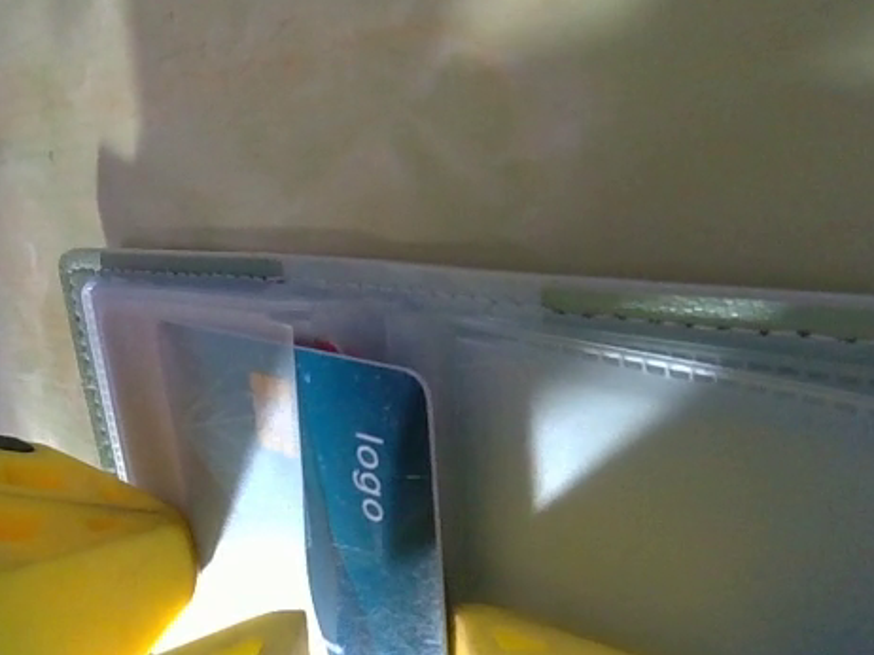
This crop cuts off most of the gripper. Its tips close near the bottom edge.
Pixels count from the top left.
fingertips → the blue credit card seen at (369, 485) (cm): 2.2
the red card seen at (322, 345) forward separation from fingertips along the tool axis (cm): 1.3
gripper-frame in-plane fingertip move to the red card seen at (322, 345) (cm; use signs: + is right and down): -0.7, -3.5
